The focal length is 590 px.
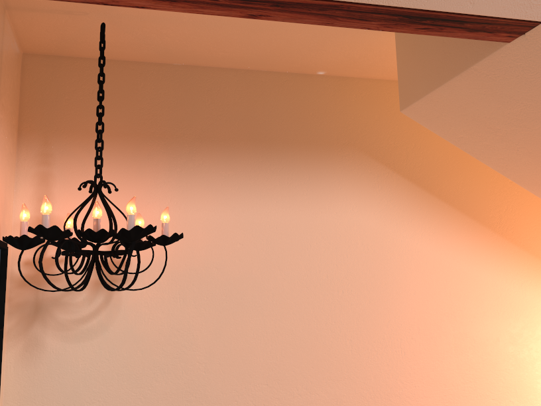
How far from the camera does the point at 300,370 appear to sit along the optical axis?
2.63 m

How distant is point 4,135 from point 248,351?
1.35m

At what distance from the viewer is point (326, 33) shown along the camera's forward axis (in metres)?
2.47

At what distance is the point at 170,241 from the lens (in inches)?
82.8

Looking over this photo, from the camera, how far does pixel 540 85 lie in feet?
5.99

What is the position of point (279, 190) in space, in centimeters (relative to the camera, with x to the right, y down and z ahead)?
(4, -6, 274)

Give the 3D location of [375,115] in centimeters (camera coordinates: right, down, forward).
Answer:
(52, -43, 295)

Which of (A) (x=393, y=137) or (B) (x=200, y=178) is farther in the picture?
(A) (x=393, y=137)

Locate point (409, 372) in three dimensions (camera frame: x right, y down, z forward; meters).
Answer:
(0.65, 0.79, 2.77)

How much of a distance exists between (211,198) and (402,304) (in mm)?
1036

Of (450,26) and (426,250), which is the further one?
(426,250)

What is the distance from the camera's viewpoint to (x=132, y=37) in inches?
96.5

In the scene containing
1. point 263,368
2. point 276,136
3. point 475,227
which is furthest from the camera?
point 475,227

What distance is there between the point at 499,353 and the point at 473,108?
1390 millimetres

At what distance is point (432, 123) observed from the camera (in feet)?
7.59

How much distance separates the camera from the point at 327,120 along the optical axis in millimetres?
2879

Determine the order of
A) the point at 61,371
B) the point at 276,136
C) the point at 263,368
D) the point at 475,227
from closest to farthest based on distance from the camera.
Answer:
the point at 61,371 → the point at 263,368 → the point at 276,136 → the point at 475,227

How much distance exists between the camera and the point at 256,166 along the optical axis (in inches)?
108

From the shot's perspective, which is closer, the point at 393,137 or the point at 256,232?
the point at 256,232

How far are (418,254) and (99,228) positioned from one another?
5.09 ft

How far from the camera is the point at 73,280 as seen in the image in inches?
95.9

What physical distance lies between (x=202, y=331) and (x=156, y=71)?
1.20 meters

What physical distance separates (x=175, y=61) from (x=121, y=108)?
336 millimetres
